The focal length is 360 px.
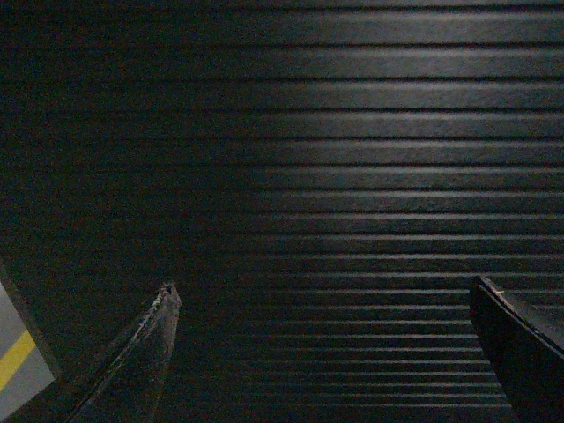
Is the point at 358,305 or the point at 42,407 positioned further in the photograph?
the point at 358,305

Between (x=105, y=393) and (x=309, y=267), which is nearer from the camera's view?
(x=105, y=393)

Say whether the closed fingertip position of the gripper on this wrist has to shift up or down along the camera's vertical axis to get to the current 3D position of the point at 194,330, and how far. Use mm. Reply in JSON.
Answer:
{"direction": "down", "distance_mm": 95}

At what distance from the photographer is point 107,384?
67 mm

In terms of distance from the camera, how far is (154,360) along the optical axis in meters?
0.085

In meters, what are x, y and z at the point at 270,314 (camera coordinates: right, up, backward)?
(-0.020, -0.098, -0.366)

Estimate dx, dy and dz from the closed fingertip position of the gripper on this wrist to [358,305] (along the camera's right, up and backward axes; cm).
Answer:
(6.1, -6.5, -26.2)

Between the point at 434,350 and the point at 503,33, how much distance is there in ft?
1.027

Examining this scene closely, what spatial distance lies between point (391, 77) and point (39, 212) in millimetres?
313

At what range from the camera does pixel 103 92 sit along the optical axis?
26.0cm

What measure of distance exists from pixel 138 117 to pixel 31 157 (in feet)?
0.324

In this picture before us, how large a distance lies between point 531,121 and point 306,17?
0.185 m

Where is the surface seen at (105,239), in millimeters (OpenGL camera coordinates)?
(-168, -18, -322)

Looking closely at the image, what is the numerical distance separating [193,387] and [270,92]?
0.348m

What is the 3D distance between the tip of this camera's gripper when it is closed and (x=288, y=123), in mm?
194

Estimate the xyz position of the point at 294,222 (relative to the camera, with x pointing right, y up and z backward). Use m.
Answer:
(0.004, -0.003, -0.312)

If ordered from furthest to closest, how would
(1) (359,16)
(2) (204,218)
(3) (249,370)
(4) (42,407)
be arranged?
(3) (249,370) → (2) (204,218) → (1) (359,16) → (4) (42,407)

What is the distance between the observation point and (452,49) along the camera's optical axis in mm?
245

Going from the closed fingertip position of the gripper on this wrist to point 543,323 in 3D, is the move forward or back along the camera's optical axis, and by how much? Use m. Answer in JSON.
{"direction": "back", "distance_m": 0.025}

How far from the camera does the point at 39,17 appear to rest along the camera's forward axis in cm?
23.6

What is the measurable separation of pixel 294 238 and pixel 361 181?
0.078m

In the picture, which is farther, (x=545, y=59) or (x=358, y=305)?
(x=358, y=305)

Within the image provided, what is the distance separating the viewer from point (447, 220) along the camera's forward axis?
0.312 m

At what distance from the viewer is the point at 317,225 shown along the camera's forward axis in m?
0.315

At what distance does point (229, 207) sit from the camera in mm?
305

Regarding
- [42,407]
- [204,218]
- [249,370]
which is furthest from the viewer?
[249,370]

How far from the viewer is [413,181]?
0.962ft
